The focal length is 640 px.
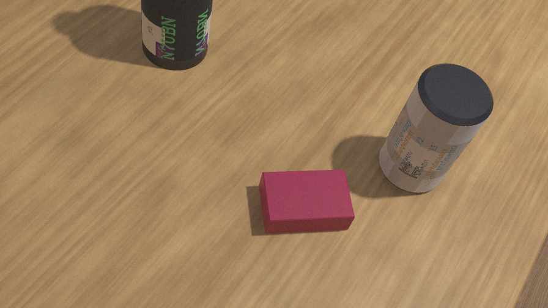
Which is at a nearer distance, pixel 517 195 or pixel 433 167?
pixel 433 167

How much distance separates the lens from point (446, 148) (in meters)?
0.552

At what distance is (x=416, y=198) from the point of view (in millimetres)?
619

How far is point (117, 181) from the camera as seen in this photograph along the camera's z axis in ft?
1.899

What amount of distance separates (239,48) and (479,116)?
274mm

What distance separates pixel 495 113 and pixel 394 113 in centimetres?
11.4

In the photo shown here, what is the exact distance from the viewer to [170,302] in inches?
20.74

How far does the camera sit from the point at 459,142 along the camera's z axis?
546 millimetres

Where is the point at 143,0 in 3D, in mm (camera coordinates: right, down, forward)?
(-122, -143, 600)

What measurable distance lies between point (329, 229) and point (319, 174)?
0.051 m

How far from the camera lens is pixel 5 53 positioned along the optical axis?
2.086 feet

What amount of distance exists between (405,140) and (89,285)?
297mm

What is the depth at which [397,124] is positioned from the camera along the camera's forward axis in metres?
0.582

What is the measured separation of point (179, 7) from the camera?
0.583 meters

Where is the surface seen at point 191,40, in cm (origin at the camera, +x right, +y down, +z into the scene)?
(-8.0, -11.1, 62.6)

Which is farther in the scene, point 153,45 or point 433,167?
point 153,45

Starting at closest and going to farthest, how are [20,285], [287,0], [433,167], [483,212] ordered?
[20,285], [433,167], [483,212], [287,0]
